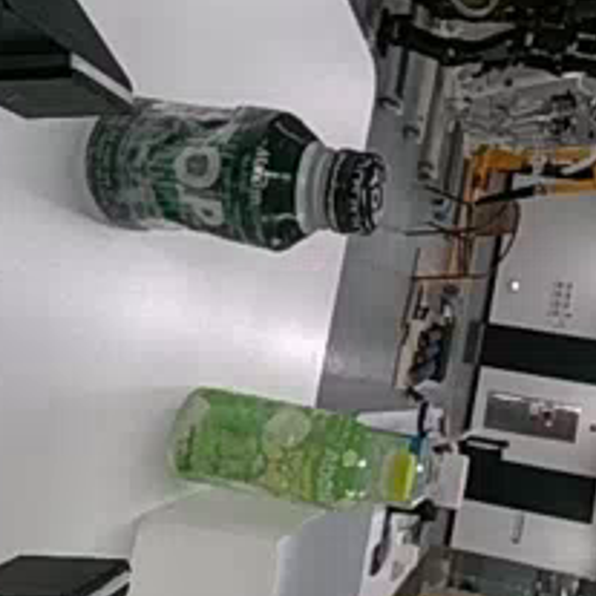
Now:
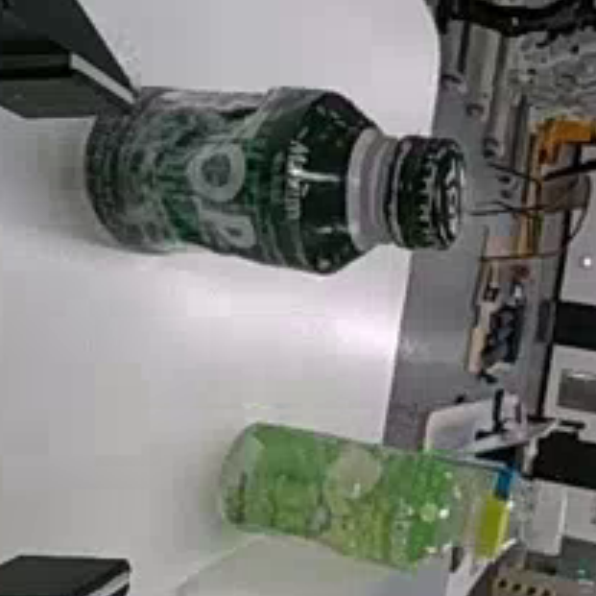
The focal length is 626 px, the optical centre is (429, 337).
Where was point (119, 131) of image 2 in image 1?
[117, 130]
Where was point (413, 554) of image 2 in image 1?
[336, 494]
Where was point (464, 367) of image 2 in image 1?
[393, 383]
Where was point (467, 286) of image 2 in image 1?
[398, 304]
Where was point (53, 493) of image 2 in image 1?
[42, 419]
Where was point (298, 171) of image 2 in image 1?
[260, 169]
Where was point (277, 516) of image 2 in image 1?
[220, 463]
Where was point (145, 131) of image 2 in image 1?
[139, 131]
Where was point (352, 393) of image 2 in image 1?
[289, 377]
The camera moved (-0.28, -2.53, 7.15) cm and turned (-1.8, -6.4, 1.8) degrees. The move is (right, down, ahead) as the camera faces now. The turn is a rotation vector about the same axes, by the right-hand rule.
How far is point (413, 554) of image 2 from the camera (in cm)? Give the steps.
Same point in image 1: (336, 494)
Lens distortion: small
Corrected for the turn = (336, 494) rotated by (1.8, 6.4, -1.8) degrees = (412, 474)
Disparity in y = 474 − 554 = -80 px
Pixels from centre = 474 − 337 = 137 px
Depth = (focal length × move down − pixels from centre × move ahead) / disparity = (626 × (-2.53) − 137 × 7.15) / (-80) = (-1583.78 − 979.55) / (-80) = -2563.33 / (-80) = 32.0 cm
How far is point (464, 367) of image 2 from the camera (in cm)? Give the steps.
Same point in image 1: (393, 383)
Lens distortion: small
Corrected for the turn = (393, 383) rotated by (1.8, 6.4, -1.8) degrees = (464, 363)
Disparity in y = 363 − 367 = -4 px, too small to triangulate
Estimated depth ≈ 495.3 cm
